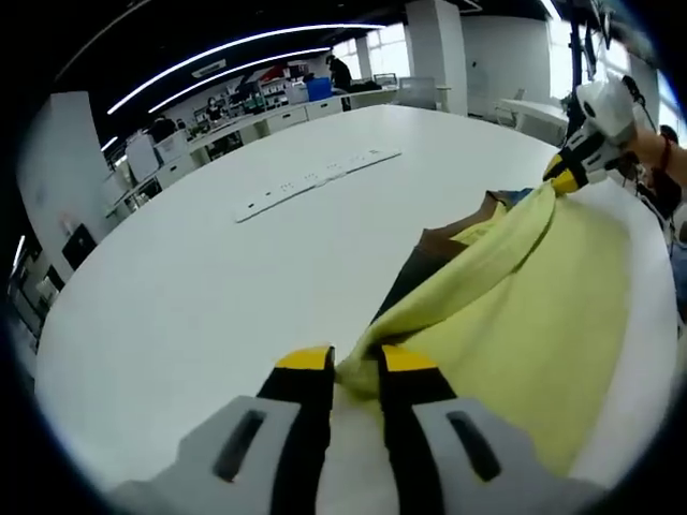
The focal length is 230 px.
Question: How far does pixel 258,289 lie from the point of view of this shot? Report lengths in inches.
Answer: 7.2 inches

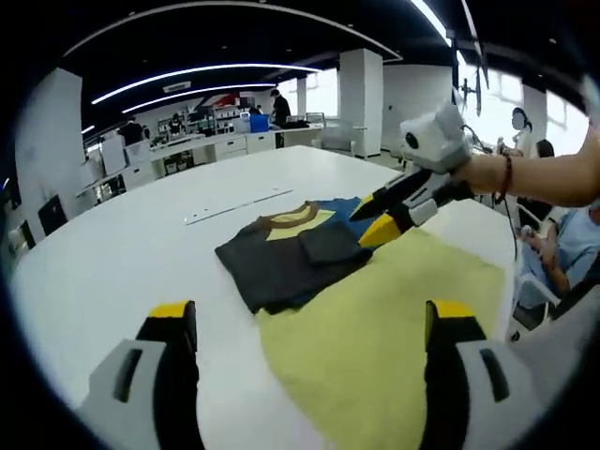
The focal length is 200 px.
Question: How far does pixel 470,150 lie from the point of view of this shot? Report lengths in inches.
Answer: 6.6 inches

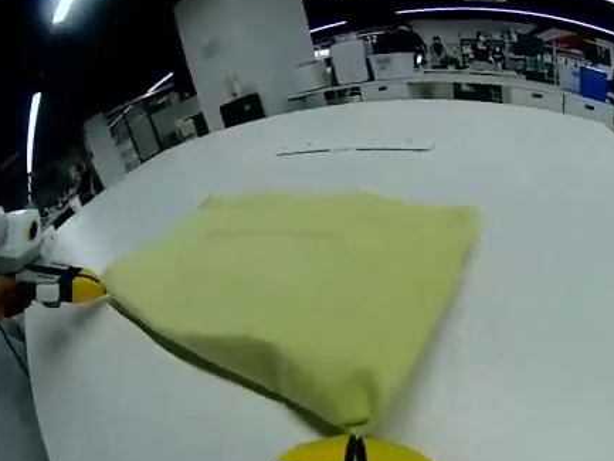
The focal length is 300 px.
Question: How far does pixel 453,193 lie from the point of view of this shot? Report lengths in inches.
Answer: 11.0 inches

